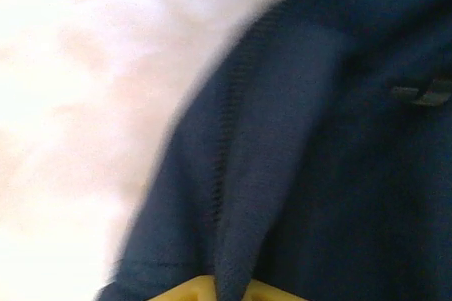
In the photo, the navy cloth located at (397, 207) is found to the right of the gripper.
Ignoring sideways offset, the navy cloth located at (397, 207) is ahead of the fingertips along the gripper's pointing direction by 4.9cm.
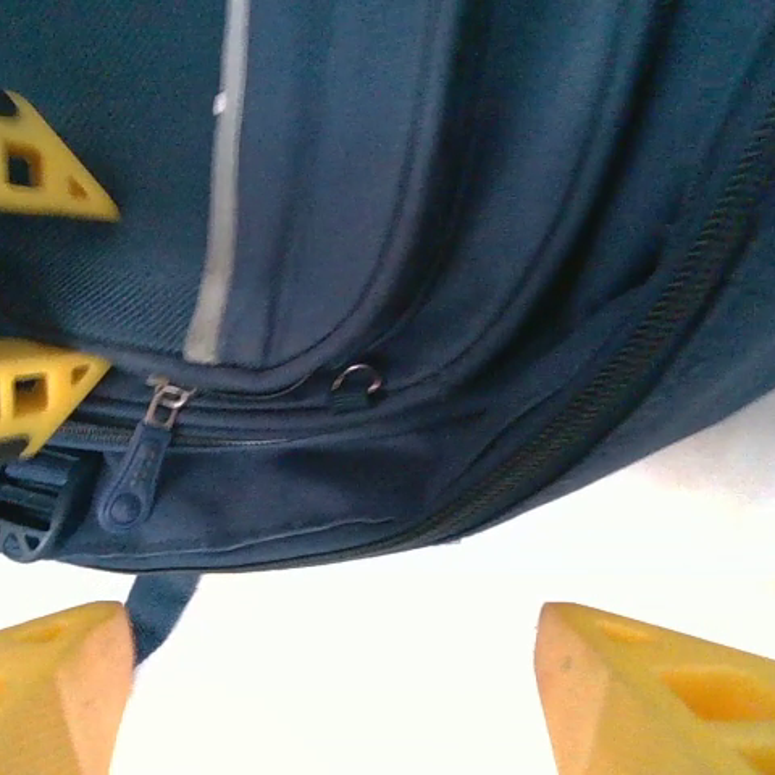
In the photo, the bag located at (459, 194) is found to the right of the gripper.
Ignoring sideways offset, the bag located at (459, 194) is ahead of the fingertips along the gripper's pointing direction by 6.1cm.
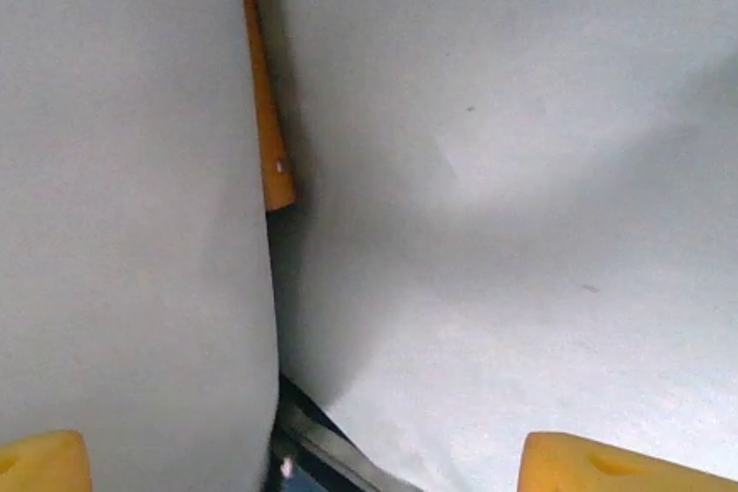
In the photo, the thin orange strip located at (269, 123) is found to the left of the gripper.
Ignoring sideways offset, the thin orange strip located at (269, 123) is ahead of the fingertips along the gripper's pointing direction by 14.8cm.
